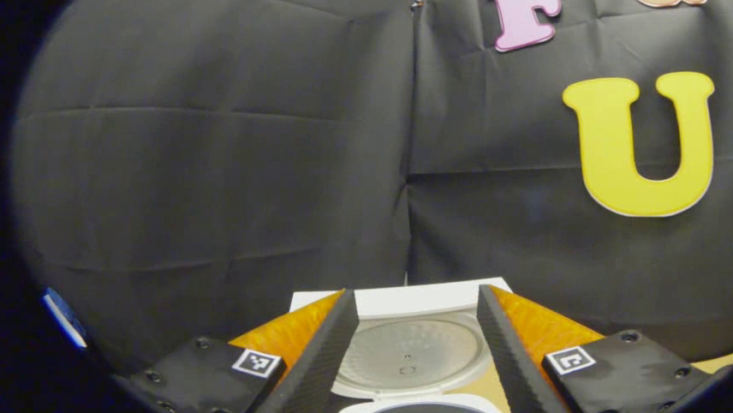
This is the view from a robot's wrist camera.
Of point [199, 180] and point [557, 115], the more remote from the camera is point [199, 180].
Seen from the camera, point [438, 211] lies at a depth of 81.8 cm.
The real-world distance between point [557, 115] and point [362, 242] is approximately 65.5 cm.
The camera sees point [362, 242] at a depth of 80.4 cm.
